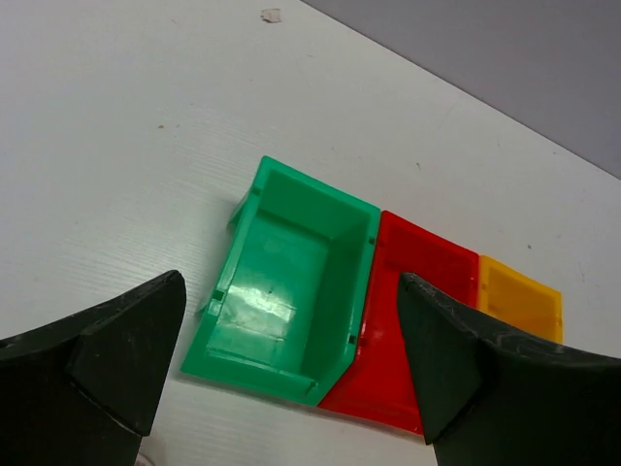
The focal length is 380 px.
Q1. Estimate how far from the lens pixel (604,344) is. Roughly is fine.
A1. 54 centimetres

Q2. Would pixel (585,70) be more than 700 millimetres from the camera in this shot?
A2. No

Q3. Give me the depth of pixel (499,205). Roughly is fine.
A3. 54 centimetres

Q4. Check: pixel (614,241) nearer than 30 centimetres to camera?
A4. No

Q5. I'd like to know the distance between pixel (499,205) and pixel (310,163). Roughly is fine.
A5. 29 centimetres

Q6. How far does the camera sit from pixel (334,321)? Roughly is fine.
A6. 33 centimetres

